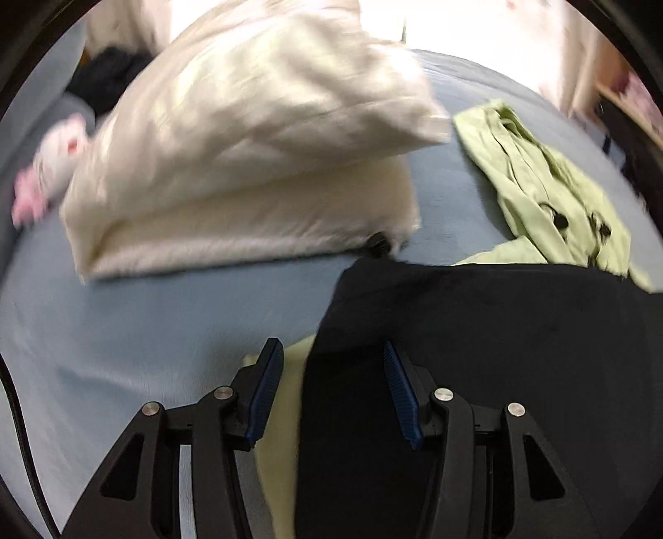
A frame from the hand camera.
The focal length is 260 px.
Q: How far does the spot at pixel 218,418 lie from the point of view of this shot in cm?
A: 6.2
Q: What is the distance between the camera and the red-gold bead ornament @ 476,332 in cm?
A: not found
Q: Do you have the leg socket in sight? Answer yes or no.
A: no
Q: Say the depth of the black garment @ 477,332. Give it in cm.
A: 11.7
